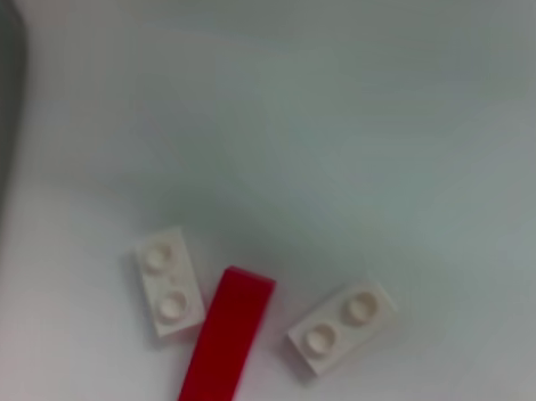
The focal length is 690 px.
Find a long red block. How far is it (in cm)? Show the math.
Pixel: (222, 352)
Edges: (195, 343), (247, 361)
Size in pixels = √((247 − 195)² + (361 − 343)²) = 55 px
Actual size ≈ 1.6 cm
Depth = focal length × actual size ÷ size in pixels = 690 × 1.6 ÷ 55 = 20.1 cm
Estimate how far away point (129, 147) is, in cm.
23.0
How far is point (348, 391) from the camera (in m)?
0.21
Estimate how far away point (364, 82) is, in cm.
23.2
